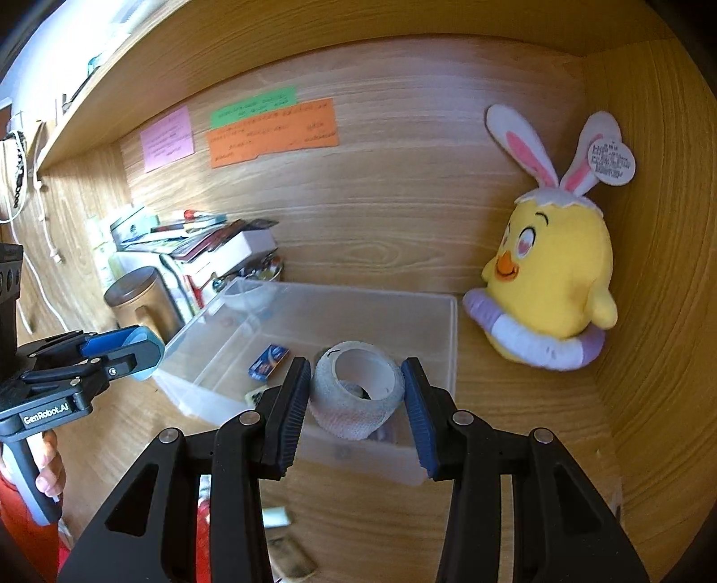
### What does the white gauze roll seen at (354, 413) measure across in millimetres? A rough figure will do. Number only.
37

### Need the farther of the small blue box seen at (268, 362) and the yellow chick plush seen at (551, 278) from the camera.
small blue box

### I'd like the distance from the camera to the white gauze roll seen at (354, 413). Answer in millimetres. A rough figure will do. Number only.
98

